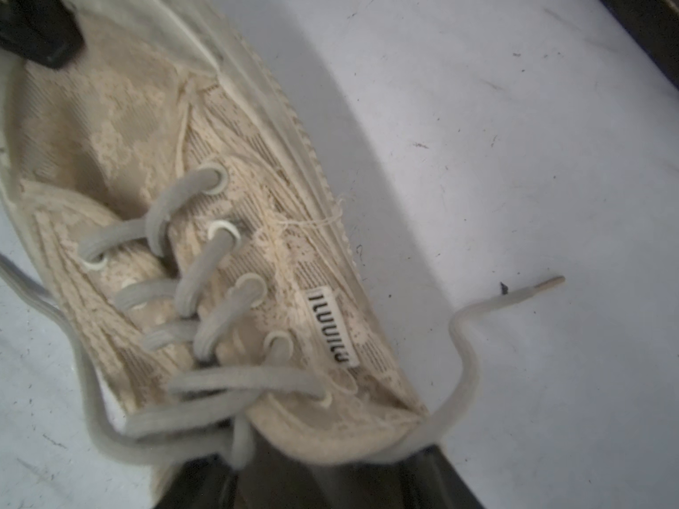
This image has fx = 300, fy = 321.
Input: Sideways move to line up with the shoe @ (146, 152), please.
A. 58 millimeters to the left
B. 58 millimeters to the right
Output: A.
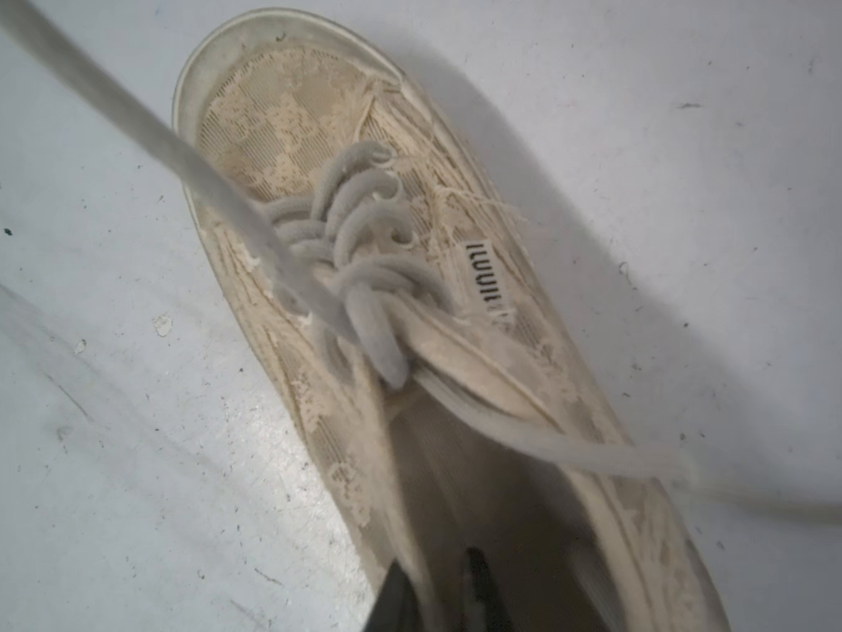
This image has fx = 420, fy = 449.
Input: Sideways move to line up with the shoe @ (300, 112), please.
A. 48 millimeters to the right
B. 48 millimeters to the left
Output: B.
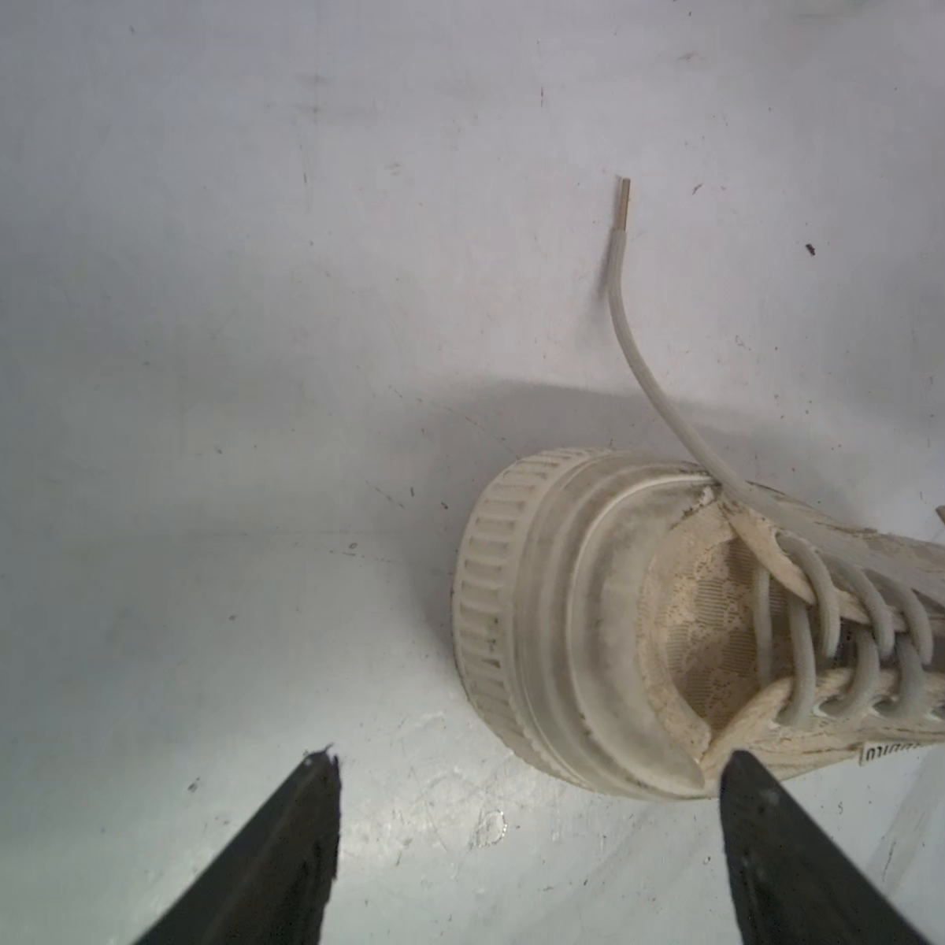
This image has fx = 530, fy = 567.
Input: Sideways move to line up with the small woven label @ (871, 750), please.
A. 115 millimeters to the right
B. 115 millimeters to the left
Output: A.
